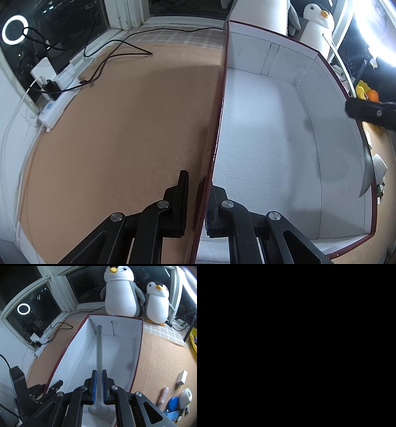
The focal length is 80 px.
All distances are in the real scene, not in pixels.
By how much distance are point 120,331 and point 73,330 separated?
0.823 feet

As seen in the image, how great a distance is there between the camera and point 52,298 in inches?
17.45

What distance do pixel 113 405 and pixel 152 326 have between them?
14.43 inches

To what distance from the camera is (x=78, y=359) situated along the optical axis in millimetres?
273

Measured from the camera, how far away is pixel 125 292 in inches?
9.88

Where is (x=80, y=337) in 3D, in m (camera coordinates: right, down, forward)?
(-0.059, -0.031, 0.257)

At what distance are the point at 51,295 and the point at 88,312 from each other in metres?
0.351

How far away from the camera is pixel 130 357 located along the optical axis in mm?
249

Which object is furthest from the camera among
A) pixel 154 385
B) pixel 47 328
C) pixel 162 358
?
pixel 47 328

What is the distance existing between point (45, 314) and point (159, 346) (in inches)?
27.83

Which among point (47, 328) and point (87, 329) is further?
point (47, 328)

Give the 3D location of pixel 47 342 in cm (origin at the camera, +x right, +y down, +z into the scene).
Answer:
(-31.1, -2.8, 40.0)

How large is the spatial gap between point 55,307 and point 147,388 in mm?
741

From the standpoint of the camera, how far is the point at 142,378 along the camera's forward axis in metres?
0.199

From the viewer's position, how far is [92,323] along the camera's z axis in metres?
0.301

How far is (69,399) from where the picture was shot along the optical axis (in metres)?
0.060

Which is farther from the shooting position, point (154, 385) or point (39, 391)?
point (154, 385)

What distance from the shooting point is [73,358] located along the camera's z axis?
24.2 cm

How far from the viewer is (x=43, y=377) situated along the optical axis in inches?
11.34

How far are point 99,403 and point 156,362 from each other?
0.761 feet

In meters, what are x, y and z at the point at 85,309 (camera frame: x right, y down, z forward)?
(-0.093, -0.268, 0.519)

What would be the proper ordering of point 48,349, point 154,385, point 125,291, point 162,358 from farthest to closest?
point 48,349 > point 125,291 > point 162,358 > point 154,385

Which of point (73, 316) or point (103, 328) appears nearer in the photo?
point (103, 328)
